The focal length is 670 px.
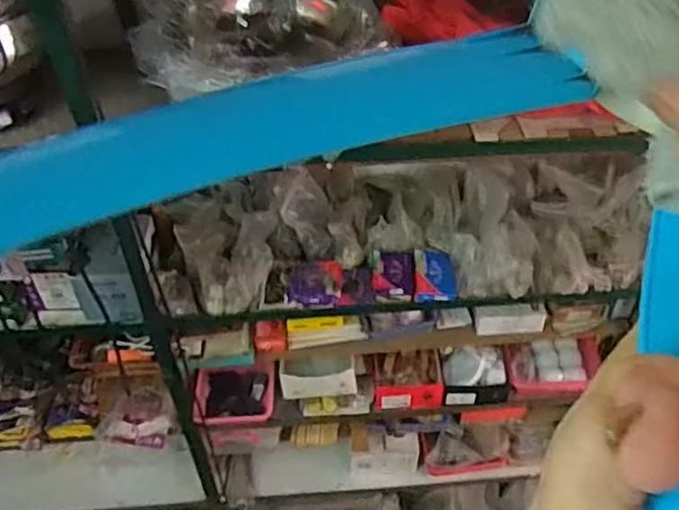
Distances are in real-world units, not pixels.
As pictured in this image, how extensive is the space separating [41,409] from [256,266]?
666mm

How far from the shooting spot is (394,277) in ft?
4.465

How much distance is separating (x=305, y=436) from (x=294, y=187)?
71.1 cm

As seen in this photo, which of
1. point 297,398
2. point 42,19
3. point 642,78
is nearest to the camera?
point 642,78

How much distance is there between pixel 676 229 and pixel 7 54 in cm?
113.9

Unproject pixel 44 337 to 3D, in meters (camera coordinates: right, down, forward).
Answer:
(-0.622, 0.172, 1.467)

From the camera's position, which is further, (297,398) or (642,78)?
(297,398)

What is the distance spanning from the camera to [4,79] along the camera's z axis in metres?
1.110

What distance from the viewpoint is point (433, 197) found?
1474 millimetres

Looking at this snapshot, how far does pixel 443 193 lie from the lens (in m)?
1.467

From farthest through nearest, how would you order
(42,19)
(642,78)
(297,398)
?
(297,398)
(42,19)
(642,78)

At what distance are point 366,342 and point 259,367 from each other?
0.281 meters

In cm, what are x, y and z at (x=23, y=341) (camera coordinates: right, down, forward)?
(-67.1, 18.3, 148.1)

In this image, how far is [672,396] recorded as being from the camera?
0.140 metres

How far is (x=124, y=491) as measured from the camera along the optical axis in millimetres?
2027

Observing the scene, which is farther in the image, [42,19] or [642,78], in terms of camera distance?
[42,19]

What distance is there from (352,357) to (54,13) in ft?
3.173

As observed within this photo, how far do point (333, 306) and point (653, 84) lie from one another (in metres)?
1.189

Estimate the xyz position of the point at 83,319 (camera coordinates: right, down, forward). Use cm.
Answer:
(-51.2, 12.7, 138.8)

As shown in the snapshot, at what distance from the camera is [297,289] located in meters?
1.384

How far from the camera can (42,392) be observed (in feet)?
5.176

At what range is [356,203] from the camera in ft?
4.741
